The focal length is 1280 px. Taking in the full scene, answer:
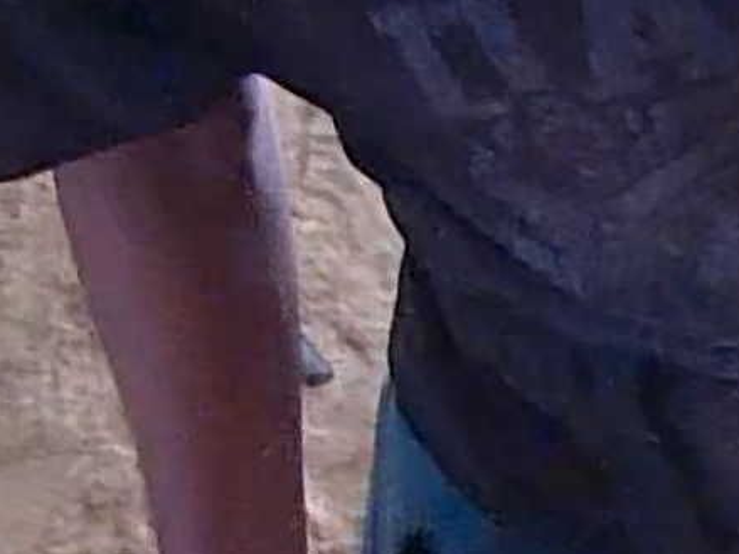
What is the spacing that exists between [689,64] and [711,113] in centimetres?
2.1

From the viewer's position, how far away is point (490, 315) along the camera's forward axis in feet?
1.546

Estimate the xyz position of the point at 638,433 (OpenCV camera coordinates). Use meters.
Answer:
(0.095, 0.055, 0.464)

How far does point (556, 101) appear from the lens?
0.977 ft

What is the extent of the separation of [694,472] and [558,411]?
0.052 meters

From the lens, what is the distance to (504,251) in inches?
15.78

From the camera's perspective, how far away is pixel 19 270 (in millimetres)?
1444

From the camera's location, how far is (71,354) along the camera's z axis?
1403 mm

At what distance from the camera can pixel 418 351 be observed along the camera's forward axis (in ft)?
1.832

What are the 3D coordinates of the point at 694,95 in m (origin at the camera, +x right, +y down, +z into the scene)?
(0.073, -0.041, 0.291)

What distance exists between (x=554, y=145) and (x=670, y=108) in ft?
0.106

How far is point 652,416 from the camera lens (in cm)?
45.7

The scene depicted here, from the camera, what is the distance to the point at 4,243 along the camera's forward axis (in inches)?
57.76

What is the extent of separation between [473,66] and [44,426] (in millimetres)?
1174

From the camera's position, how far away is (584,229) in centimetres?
35.7

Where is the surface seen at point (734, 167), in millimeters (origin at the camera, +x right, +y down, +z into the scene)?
(91, -28, 327)
